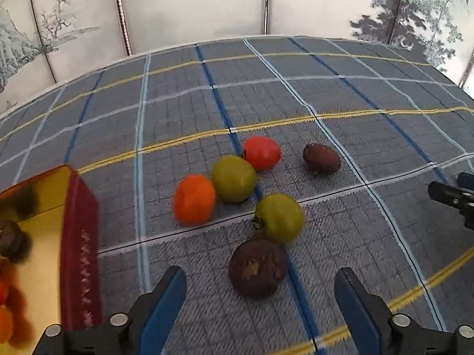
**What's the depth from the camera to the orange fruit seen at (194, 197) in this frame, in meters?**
0.169 meters

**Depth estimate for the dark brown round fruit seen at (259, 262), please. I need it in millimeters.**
148 millimeters

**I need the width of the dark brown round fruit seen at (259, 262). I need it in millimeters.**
35 millimeters

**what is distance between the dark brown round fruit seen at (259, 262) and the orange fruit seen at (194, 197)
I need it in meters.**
0.064 meters

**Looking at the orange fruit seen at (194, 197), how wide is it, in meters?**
0.031 meters

